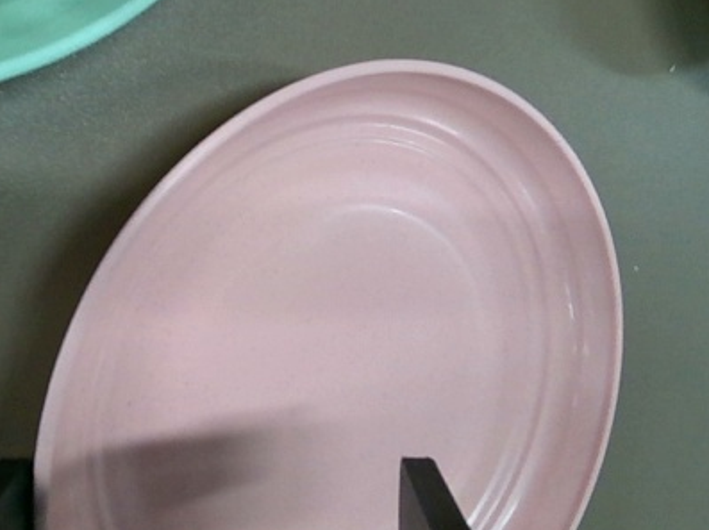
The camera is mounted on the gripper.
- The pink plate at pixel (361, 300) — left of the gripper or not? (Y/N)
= N
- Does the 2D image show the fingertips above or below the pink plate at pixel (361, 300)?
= below
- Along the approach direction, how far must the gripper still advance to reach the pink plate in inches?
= 1.8
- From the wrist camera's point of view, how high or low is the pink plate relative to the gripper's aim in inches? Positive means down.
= -1.3
